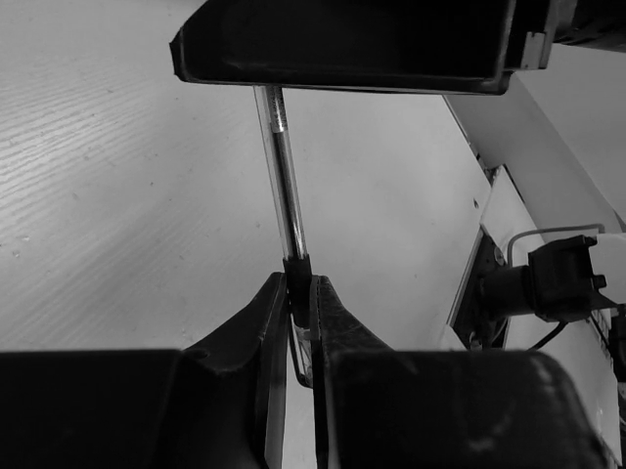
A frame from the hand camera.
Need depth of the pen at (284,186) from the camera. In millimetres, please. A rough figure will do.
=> About 135 mm
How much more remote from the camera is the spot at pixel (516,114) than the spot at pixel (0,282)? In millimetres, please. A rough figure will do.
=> About 463 mm
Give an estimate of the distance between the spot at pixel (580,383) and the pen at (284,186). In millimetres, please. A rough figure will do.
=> About 828 mm
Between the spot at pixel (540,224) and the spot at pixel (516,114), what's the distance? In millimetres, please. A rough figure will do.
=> About 226 mm
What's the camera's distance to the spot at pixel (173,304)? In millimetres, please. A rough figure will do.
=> About 235 mm
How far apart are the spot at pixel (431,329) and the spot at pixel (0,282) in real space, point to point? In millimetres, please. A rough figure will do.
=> About 374 mm
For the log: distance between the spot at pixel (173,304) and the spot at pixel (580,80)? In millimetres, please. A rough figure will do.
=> About 662 mm
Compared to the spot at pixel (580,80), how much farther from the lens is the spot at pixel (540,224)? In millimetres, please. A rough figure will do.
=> About 162 mm
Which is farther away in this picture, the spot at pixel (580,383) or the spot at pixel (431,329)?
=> The spot at pixel (580,383)
